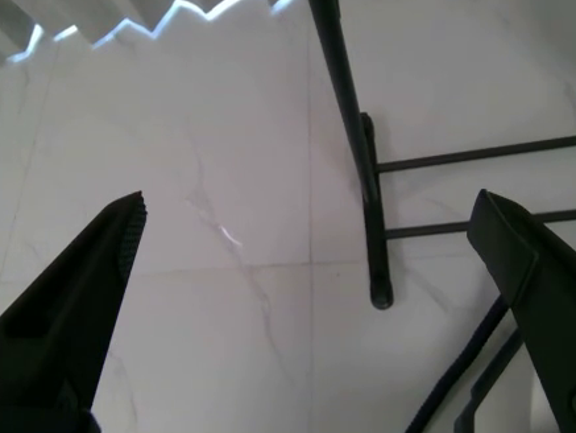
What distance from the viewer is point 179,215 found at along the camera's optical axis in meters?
0.911

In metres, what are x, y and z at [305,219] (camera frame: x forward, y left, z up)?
(0.849, -0.033, -0.008)

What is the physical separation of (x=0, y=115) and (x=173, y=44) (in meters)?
0.520

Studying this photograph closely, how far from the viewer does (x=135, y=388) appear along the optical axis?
31.23 inches

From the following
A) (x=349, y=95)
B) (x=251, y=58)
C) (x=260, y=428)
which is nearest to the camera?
(x=349, y=95)

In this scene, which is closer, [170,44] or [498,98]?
[498,98]

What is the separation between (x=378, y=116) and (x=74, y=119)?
0.756 metres

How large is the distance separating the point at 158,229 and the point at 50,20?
70.9cm

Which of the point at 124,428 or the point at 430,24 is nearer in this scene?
the point at 124,428

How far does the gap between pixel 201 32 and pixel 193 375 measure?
821 millimetres

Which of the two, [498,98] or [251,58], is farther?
[251,58]

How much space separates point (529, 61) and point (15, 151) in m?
1.219

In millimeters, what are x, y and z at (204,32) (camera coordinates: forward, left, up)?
(1078, 211, 466)

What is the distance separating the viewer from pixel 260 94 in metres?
0.980

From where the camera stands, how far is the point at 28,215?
99.9 cm

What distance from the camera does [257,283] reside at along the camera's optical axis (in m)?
0.821

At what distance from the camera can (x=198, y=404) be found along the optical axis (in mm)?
759

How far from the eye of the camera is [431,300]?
0.747 meters

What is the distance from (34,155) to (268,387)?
2.696ft

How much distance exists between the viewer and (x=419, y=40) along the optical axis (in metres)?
0.944

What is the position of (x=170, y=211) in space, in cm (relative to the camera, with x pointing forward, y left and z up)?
(91.9, 25.4, 0.9)

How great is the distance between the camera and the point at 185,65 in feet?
3.462

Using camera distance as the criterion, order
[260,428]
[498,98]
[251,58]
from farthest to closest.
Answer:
[251,58] > [498,98] > [260,428]
